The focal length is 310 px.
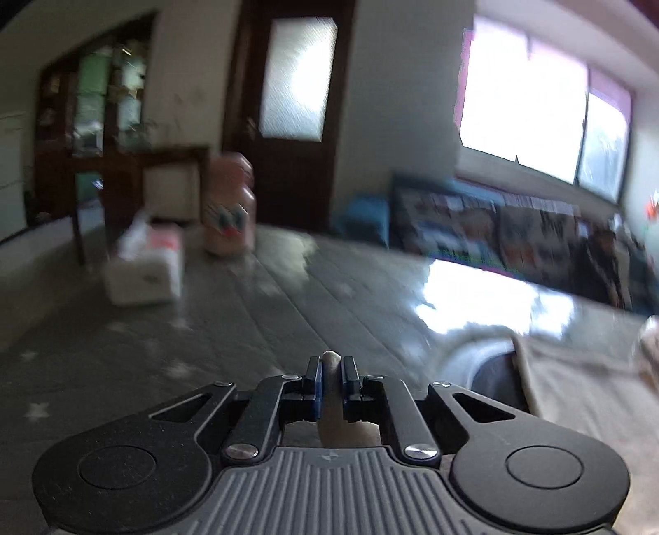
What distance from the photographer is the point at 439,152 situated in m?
1.719

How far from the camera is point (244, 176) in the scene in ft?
1.362

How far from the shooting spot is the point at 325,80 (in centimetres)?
186.9

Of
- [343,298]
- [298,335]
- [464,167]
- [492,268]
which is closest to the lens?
[298,335]

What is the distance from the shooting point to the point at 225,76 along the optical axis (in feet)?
5.516

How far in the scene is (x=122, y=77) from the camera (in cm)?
181.2

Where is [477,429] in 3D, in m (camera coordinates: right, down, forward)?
(0.037, 0.035, 0.065)

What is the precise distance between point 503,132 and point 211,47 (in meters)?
2.455

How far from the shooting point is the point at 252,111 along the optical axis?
6.530ft

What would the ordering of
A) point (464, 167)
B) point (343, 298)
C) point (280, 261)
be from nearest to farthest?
point (343, 298) → point (280, 261) → point (464, 167)

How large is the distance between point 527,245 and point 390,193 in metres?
0.900

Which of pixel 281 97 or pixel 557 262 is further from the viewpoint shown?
pixel 281 97

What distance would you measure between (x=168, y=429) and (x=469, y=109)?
2.800m

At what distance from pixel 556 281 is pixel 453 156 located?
1.029 meters

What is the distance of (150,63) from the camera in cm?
164.2

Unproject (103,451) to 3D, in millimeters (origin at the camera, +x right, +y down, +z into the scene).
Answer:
(-52, 37, 48)

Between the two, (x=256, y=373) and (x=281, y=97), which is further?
(x=281, y=97)

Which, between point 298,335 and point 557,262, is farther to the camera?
point 557,262

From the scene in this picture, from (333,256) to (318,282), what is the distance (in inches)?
3.84

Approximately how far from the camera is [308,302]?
0.355 metres

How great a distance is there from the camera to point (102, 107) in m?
1.871

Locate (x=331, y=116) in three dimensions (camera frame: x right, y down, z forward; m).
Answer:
(0.008, -1.151, 1.797)

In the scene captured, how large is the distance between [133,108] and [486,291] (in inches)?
119.61
